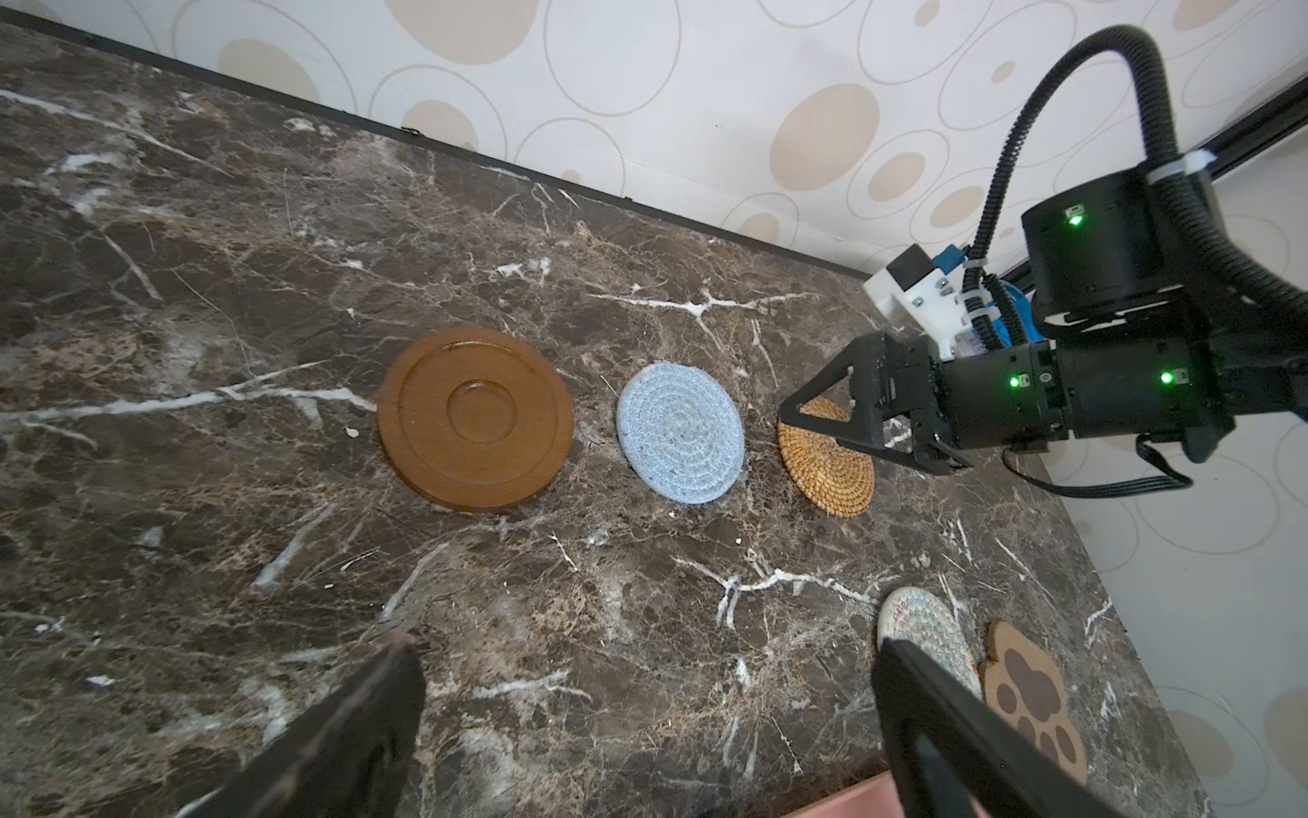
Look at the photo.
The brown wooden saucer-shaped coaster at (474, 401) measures 10.7 cm across.
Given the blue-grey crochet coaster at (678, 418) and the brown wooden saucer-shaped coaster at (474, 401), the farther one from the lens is the blue-grey crochet coaster.
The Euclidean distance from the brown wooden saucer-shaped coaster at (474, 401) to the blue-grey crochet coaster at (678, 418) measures 14.2 cm.
